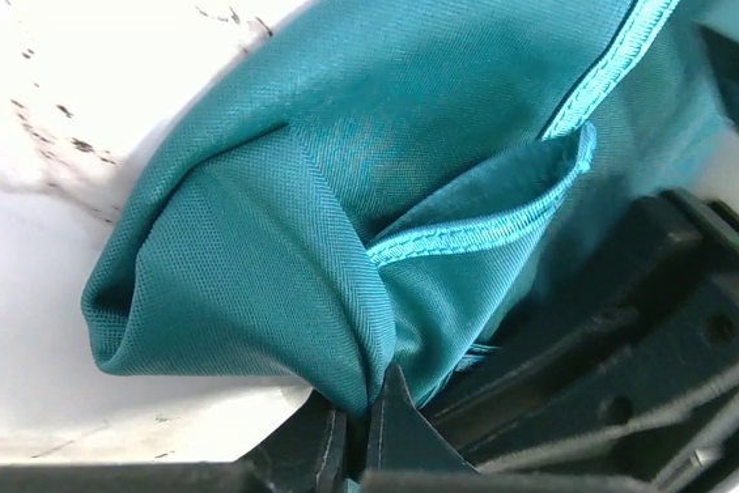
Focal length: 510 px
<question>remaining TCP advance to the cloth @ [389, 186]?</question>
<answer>about 0.5 inches</answer>
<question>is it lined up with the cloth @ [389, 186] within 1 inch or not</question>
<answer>no</answer>
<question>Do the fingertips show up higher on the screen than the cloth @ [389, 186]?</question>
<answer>no</answer>
